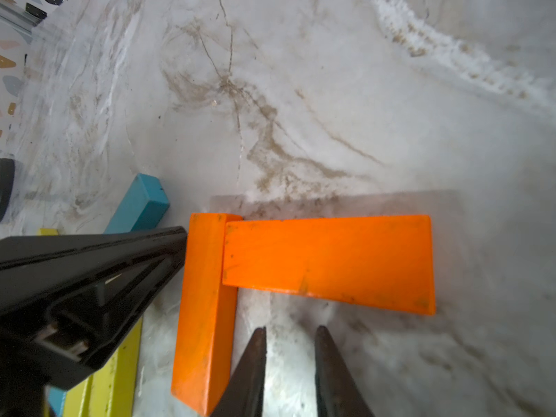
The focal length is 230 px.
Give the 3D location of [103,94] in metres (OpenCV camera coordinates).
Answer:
(-0.191, -0.117, 0.268)

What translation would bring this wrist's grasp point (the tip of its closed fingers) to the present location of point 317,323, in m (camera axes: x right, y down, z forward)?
(0.011, -0.004, 0.006)

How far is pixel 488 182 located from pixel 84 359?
18.8 cm

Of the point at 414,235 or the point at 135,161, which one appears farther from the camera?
the point at 135,161

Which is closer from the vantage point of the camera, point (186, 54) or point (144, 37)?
point (186, 54)

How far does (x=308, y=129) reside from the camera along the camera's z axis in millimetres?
116

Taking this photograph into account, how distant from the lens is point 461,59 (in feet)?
0.273

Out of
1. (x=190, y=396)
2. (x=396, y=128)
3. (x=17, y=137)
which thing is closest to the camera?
(x=396, y=128)

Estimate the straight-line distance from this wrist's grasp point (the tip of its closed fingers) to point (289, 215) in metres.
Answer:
0.051

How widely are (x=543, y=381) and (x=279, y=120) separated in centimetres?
13.4

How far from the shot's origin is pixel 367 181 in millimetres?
97

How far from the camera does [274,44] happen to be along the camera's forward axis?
13.7cm

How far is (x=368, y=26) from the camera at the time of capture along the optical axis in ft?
0.345

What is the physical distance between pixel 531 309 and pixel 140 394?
21.2cm

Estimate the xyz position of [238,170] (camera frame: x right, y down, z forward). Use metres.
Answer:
(-0.023, -0.021, 0.139)

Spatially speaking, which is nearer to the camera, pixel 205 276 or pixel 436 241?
pixel 436 241

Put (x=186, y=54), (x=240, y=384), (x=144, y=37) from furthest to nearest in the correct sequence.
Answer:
(x=144, y=37) → (x=186, y=54) → (x=240, y=384)

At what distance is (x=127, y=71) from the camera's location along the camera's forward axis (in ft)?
0.796

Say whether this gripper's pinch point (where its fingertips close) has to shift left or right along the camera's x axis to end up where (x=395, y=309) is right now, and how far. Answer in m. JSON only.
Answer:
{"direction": "right", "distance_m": 0.032}

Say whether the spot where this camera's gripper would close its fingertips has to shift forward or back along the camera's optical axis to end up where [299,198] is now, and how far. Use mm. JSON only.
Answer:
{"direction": "forward", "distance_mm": 19}

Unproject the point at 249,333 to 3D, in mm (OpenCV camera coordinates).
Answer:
(-14, 59, 120)

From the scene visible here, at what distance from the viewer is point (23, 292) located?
0.324 ft

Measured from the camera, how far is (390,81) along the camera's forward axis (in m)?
0.097

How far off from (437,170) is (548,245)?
0.120 ft

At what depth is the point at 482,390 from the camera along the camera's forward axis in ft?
0.227

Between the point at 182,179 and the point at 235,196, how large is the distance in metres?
0.054

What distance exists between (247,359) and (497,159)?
0.103 meters
